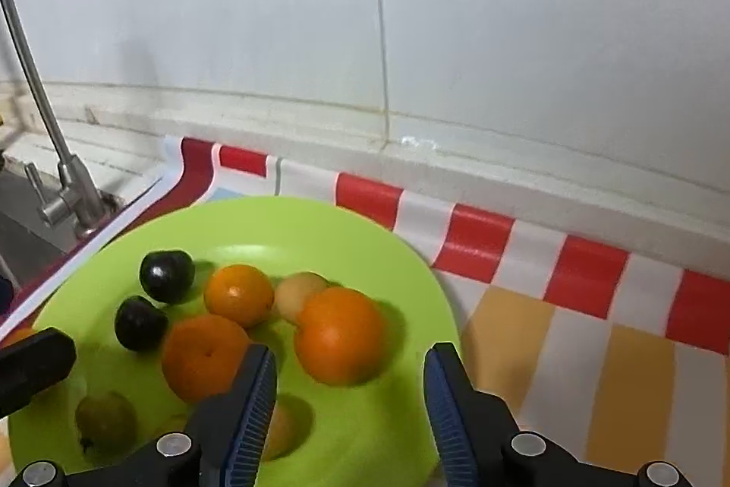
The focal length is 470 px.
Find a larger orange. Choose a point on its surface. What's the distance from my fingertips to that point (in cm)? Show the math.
Where the fingertips would meet: at (354, 359), depth ≈ 12.9 cm
Larger orange: at (341, 336), depth ≈ 17.8 cm
Ahead = object depth - fingertip depth = 17.8 - 12.9 = 4.9 cm
Right of the fingertips ≈ -0.5 cm
Down from the fingertips ≈ 0.5 cm
Distance = √(ahead² + right² + down²) = √(4.9² + (-0.5)² + 0.5²) = 5.0 cm
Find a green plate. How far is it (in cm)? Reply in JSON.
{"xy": [366, 460], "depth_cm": 15.9}
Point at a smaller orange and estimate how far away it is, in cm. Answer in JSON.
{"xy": [239, 292], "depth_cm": 20.9}
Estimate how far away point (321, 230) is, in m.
0.26
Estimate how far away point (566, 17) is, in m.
0.18
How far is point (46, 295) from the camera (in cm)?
25.9
